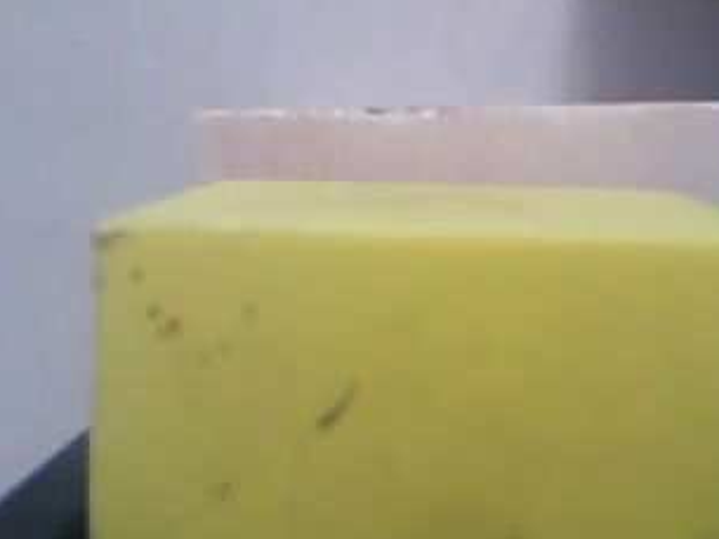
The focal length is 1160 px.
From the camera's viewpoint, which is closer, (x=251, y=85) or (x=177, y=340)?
(x=177, y=340)

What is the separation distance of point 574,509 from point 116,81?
0.183m

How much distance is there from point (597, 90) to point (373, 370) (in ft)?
0.538

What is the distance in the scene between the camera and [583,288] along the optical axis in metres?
0.086

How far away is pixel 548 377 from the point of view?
8.6 centimetres

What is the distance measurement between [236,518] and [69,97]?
0.581 ft

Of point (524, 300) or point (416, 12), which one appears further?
point (416, 12)

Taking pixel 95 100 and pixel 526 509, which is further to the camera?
pixel 95 100

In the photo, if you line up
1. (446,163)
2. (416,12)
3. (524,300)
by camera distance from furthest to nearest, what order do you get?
(416,12) > (446,163) > (524,300)

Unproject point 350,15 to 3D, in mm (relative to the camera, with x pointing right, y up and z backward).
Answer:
(-2, 53, -241)

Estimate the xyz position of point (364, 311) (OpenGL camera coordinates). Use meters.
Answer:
(0.000, -0.003, -0.086)

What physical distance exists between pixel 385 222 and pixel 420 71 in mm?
152

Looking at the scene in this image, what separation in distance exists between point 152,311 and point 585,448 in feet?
0.111

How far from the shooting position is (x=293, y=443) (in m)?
0.087

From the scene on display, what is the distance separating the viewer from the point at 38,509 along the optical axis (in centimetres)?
9.8

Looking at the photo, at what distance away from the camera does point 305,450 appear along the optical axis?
8.7 cm

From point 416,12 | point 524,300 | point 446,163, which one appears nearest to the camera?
point 524,300

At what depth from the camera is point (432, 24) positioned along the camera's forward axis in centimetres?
23.9

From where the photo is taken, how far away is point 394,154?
16.4cm

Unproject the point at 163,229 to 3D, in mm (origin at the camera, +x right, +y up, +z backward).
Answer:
(-14, 3, -87)

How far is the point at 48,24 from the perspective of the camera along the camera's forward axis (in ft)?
0.811

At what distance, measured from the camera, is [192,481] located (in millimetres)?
88
